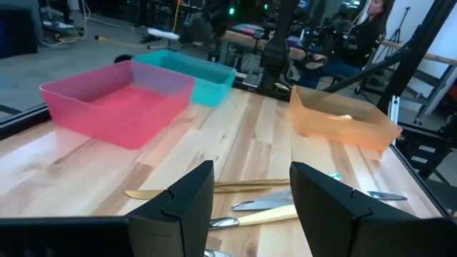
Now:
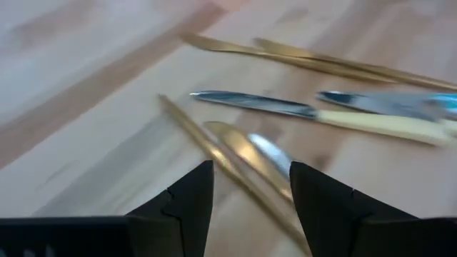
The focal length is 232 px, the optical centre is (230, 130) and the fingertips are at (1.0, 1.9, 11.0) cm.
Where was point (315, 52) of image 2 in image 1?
[220, 181]
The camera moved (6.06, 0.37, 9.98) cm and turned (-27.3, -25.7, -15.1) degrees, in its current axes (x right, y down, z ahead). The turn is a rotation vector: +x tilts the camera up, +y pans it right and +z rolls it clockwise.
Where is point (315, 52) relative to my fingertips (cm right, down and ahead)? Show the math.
Same point in image 1: (220, 181)
Lens distortion: small
Without the rotation = (220, 181) rotated by (27.3, 25.7, 15.1) degrees = (332, 78)
Parallax in y = 78 − 52 = 26 px
Pixels from centre = 78 − 130 = -52 px
Depth = (focal length × move down − pixels from centre × move ahead) ÷ parallax = (232 × 0.37 − (-52) × 9.98) ÷ 26 = (85.84 − (-518.96)) ÷ 26 = 604.8 ÷ 26 = 23.3 cm
Right of the camera = (x − centre x) × depth ÷ focal length = (315 − 230) × 23.3 ÷ 232 = 8.5 cm
Down from the camera = (y − centre y) × depth ÷ focal length = (52 − 130) × 23.3 ÷ 232 = -7.8 cm
Offset = (right, down, depth) − fingertips = (8.5, -7.8, 23.3) − (1.0, 1.9, 11.0) = (7.5, -9.7, 12.3) cm
Would the fingertips close on that exact spot? no
